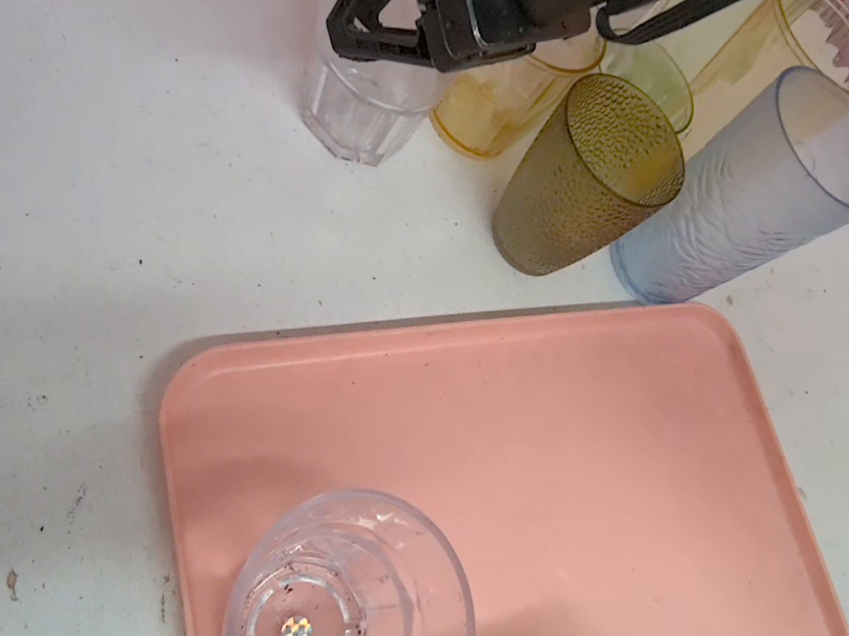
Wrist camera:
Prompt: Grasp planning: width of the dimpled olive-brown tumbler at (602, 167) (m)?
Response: That'd be about 0.07m.

